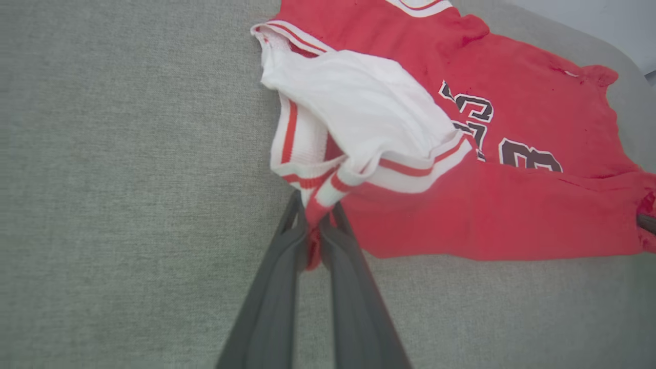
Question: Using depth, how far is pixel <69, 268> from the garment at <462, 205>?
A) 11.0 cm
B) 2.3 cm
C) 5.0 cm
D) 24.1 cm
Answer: D

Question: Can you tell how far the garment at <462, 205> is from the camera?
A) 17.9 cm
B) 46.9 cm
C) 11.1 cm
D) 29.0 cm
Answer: A

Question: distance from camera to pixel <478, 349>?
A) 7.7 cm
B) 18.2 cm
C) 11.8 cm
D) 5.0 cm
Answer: B

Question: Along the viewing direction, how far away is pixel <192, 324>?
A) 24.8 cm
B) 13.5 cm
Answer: B

